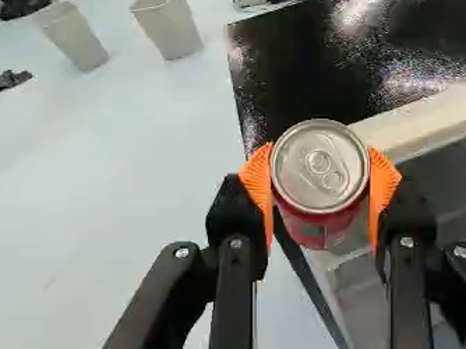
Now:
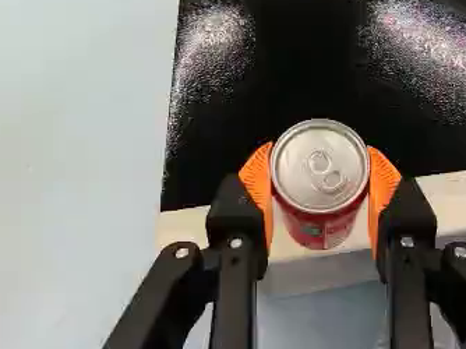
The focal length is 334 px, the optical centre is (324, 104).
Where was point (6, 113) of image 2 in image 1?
[76, 239]
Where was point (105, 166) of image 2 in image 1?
hidden
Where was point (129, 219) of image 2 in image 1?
hidden
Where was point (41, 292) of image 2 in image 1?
out of view
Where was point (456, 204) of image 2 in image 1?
out of view
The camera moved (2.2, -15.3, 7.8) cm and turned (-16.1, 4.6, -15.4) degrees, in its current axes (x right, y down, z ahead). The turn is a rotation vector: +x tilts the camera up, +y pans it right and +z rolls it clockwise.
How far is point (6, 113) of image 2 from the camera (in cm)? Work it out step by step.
Match in image 1: (76, 239)
Lens distortion: too large to triangulate
Depth by eye ≈ 117.7 cm
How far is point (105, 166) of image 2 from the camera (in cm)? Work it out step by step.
Match in image 1: hidden, so can't triangulate
Depth by eye ≈ 110.1 cm
